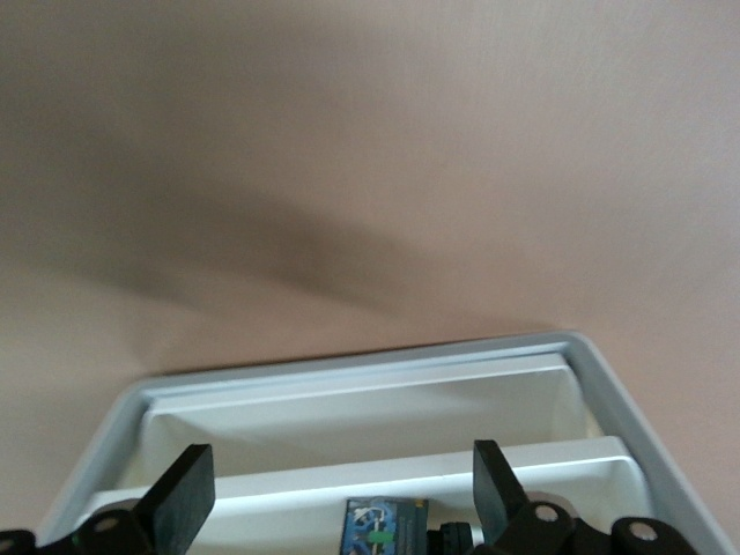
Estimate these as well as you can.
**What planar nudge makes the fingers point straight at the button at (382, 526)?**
right by 1.4 centimetres, down by 5.7 centimetres

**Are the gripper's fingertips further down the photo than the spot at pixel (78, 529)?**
no

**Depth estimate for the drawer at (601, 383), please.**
about 23.7 centimetres

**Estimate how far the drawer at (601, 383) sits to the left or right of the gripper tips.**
right by 13.2 centimetres

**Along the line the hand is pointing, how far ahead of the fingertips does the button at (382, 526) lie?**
about 4.1 centimetres

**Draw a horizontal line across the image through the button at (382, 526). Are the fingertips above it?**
yes

